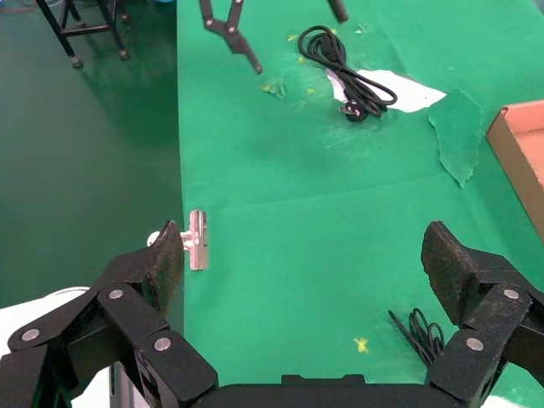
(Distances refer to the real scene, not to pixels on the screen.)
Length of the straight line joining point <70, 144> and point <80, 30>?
approximately 56.3 cm
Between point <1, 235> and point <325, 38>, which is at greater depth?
point <1, 235>
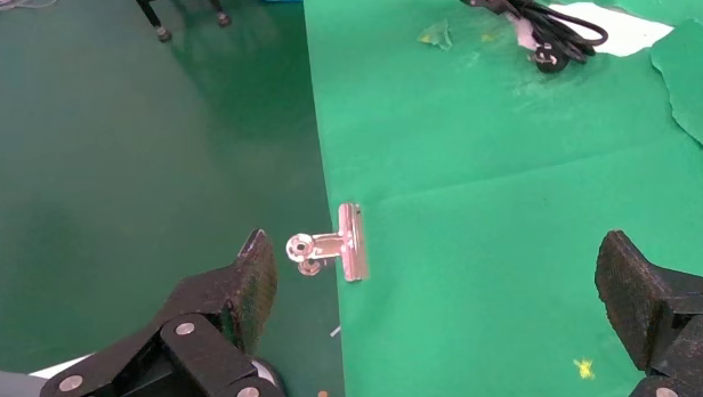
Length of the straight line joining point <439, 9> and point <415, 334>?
approximately 38.1 cm
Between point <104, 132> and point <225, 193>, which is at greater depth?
point <104, 132>
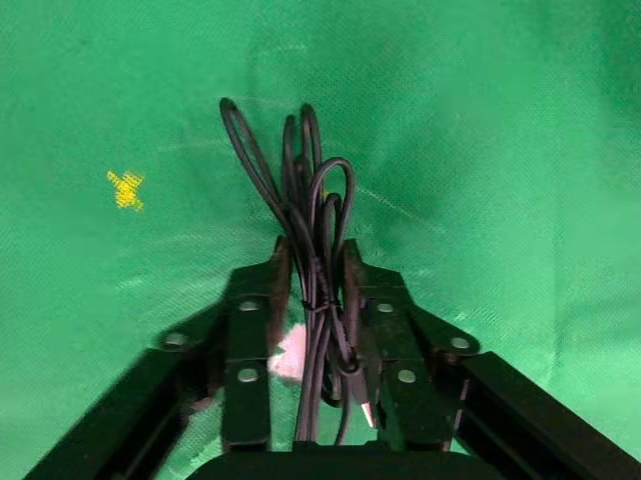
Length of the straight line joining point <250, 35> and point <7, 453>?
approximately 18.9 cm
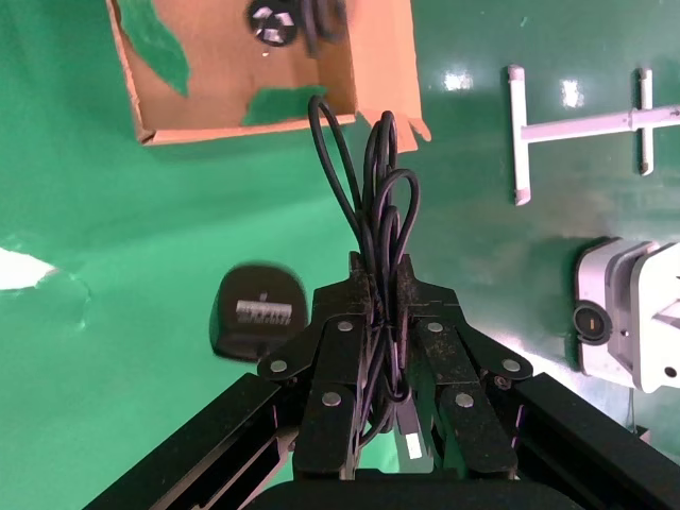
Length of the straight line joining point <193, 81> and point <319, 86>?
approximately 12.0 cm
